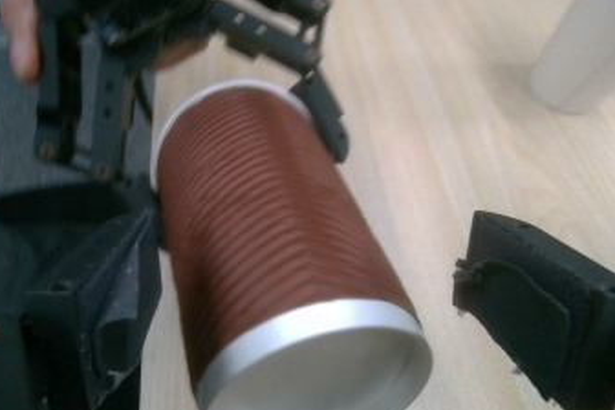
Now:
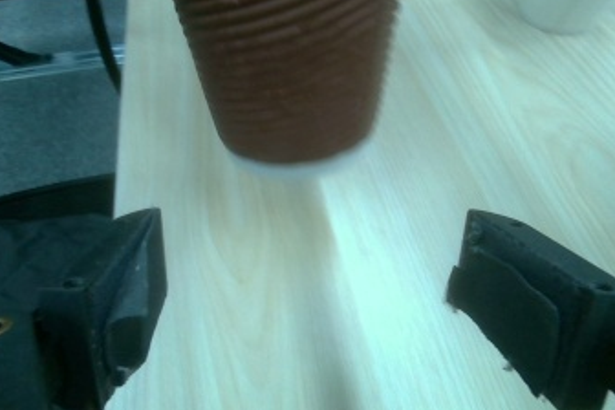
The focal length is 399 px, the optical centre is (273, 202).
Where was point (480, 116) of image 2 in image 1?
[481, 192]
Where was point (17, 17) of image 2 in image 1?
out of view
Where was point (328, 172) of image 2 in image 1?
hidden
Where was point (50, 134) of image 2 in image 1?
hidden
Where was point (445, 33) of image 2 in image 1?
[459, 100]
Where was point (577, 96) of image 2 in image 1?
[569, 180]
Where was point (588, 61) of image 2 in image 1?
[583, 144]
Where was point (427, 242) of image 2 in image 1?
[422, 314]
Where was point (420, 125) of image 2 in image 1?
[427, 196]
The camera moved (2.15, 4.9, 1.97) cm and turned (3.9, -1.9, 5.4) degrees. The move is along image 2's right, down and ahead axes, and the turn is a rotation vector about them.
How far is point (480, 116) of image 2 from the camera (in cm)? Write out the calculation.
In image 1: (481, 192)
Lens distortion: small
Corrected for the turn = (481, 192) rotated by (-3.9, 1.9, -5.4) degrees = (497, 199)
Disparity in y = 199 - 116 = 83 px
Pixels from centre = 199 - 202 = -3 px
Depth = (focal length × move down - pixels from centre × move ahead) / disparity = (399 × 4.9 - (-3) × 1.97) / 83 = (1955.1 - (-5.91)) / 83 = 1961.01 / 83 = 23.6 cm
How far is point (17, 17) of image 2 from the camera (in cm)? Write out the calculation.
In image 1: out of view, so can't triangulate
Estimated depth ≈ 129.9 cm
